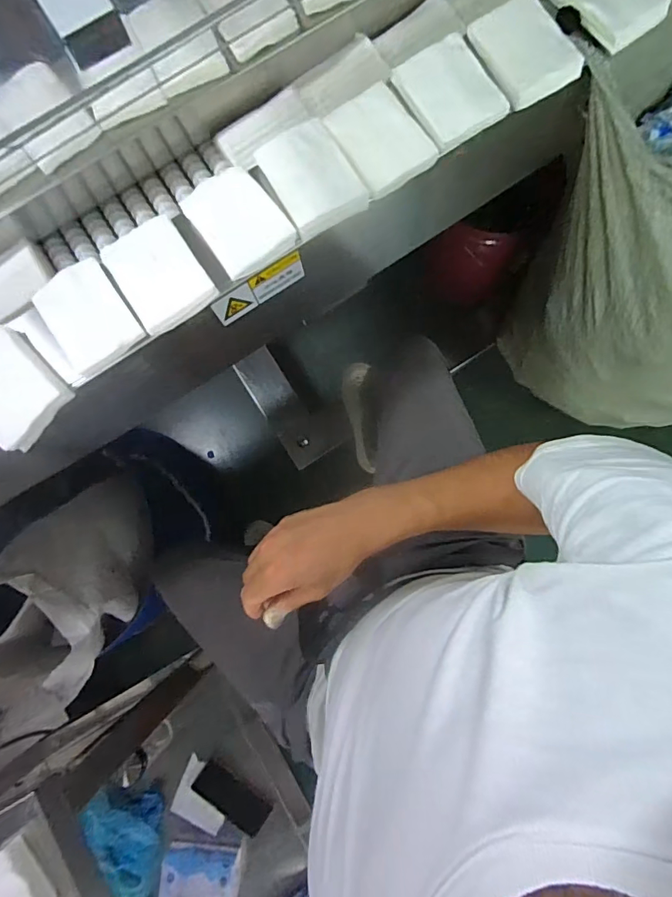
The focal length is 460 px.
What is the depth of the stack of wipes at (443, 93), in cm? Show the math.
Edge pixels: (421, 51), (479, 133)
True span across the view ≈ 9.7 cm
Apparent span = √((479 - 421)² + (133 - 51)²) = 100 px
Depth = focal length × true span / apparent span = 460 × 9.7 / 100 = 44.6 cm
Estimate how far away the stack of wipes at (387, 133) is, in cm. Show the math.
Edge pixels: (355, 97), (409, 180)
True span across the view ≈ 9.7 cm
Apparent span = √((409 - 355)² + (180 - 97)²) = 99 px
Depth = focal length × true span / apparent span = 460 × 9.7 / 99 = 45.1 cm
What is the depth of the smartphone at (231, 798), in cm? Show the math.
Edge pixels: (199, 772), (264, 823)
True span across the view ≈ 16.3 cm
Apparent span = √((264 - 199)² + (823 - 772)²) = 83 px
Depth = focal length × true span / apparent span = 460 × 16.3 / 83 = 90.3 cm
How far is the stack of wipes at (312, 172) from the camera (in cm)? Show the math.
Edge pixels: (284, 131), (340, 223)
True span across the view ≈ 10.3 cm
Apparent span = √((340 - 284)² + (223 - 131)²) = 108 px
Depth = focal length × true span / apparent span = 460 × 10.3 / 108 = 43.9 cm
